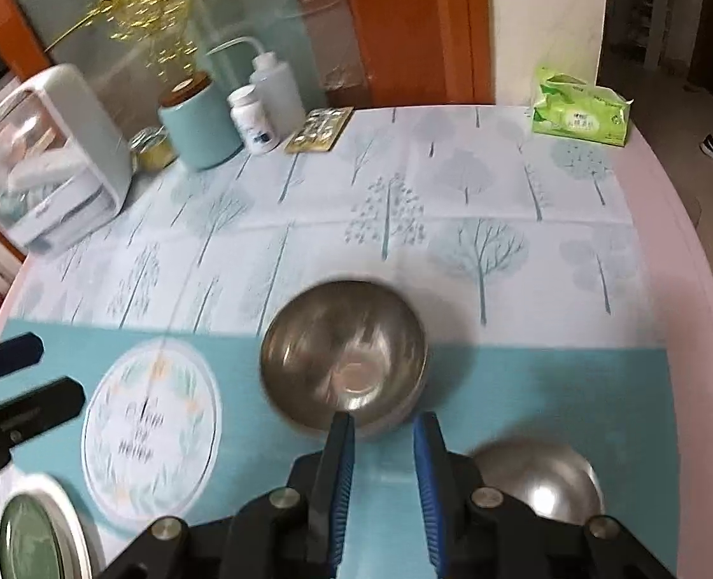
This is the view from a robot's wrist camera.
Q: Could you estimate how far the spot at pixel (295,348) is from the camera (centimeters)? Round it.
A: 29 centimeters
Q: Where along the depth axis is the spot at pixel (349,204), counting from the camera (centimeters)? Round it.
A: 44 centimeters
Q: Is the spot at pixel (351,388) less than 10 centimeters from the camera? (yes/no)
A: no
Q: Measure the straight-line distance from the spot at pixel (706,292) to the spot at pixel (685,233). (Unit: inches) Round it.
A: 3 inches
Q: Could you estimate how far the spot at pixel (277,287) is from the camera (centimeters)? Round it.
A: 40 centimeters
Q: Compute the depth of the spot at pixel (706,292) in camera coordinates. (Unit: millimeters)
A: 277 millimeters
